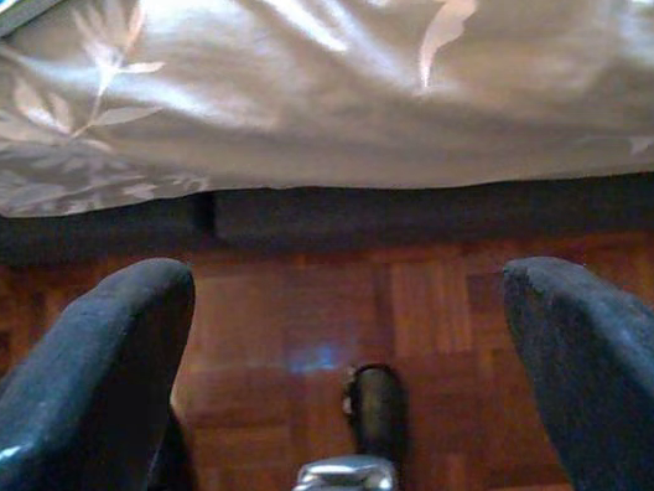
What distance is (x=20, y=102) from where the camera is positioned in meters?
0.30

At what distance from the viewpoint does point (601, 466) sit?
0.07m

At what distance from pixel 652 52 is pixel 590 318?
0.29 meters

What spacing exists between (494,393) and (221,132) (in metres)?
0.54

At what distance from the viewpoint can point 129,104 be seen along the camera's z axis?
305 mm

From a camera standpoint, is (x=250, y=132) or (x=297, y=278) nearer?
(x=250, y=132)

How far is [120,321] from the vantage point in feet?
0.23

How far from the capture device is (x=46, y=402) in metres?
0.06

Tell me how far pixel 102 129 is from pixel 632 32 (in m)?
0.32

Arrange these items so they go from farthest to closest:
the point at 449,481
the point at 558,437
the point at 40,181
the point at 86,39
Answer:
the point at 449,481 > the point at 40,181 > the point at 86,39 > the point at 558,437

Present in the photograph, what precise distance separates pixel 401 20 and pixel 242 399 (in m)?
0.57

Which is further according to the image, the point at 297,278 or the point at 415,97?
the point at 297,278

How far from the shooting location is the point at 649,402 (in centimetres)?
5.9

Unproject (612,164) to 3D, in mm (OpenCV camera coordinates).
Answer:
(231, -66, 391)

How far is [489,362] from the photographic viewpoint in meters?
0.68

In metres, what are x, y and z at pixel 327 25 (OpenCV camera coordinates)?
(0.000, -0.124, 0.278)

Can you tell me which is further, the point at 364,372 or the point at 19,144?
the point at 364,372

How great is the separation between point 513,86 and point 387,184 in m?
0.13

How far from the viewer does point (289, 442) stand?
69.6cm

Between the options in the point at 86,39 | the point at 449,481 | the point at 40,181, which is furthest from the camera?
the point at 449,481

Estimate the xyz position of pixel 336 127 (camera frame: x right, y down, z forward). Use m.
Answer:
(0.006, -0.077, 0.321)

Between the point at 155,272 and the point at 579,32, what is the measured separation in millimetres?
285

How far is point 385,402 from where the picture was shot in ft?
2.19
